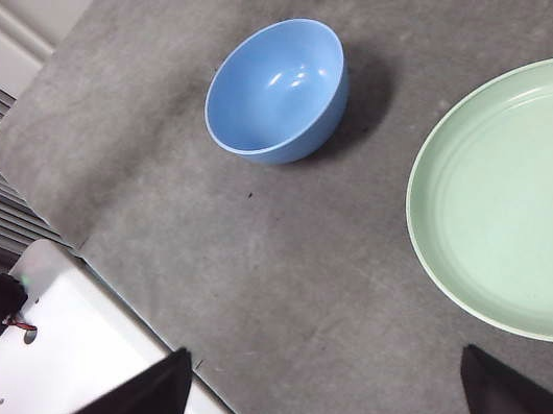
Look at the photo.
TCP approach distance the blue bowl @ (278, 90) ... 38.2cm
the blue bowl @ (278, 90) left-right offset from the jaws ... 4.8cm left
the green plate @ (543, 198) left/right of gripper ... right
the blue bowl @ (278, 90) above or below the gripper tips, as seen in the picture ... above
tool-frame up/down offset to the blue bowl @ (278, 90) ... 5.0cm up
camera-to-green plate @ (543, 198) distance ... 32.4cm
